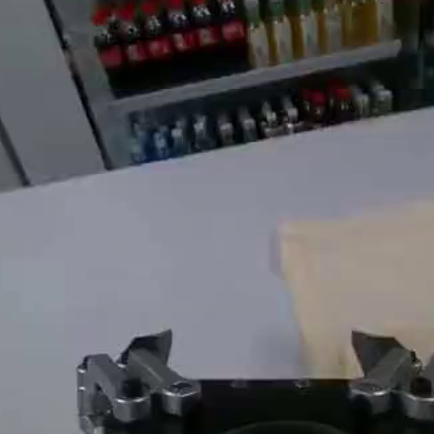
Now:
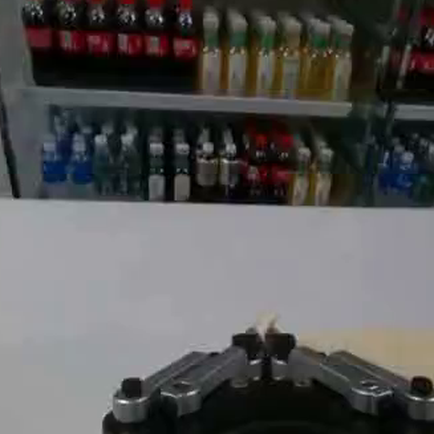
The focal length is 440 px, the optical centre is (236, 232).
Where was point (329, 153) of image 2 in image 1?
[388, 93]
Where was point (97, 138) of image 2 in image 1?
[173, 132]
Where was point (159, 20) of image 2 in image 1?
[206, 13]
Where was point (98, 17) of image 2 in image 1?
[155, 26]
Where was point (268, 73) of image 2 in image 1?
[313, 33]
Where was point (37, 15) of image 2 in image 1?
[106, 39]
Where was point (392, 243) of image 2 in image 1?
out of view
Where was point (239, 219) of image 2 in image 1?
[302, 143]
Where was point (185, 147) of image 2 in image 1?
[250, 122]
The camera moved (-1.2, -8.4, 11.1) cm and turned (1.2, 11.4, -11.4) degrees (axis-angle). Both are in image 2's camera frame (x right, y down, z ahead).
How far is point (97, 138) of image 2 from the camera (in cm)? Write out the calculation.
In image 1: (173, 132)
Lens distortion: small
Without the rotation = (173, 132) rotated by (-1.2, -11.4, 11.4) degrees = (102, 118)
Disparity in y = 118 - 138 = -20 px
Pixels from centre = 118 - 232 = -114 px
Depth = (focal length × move down - pixels from centre × move ahead) / disparity = (440 × (-8.4) - (-114) × 11.1) / (-20) = (-3696 - (-1265.4)) / (-20) = -2430.6 / (-20) = 121.5 cm
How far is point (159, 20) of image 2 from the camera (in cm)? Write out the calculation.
In image 1: (206, 13)
Lens distortion: small
Without the rotation = (206, 13) rotated by (-1.2, -11.4, 11.4) degrees = (161, 9)
Disparity in y = 9 - 20 = -11 px
Pixels from centre = 9 - 232 = -223 px
Depth = (focal length × move down - pixels from centre × move ahead) / disparity = (440 × (-8.4) - (-223) × 11.1) / (-11) = (-3696 - (-2475.3)) / (-11) = -1220.7 / (-11) = 111.0 cm
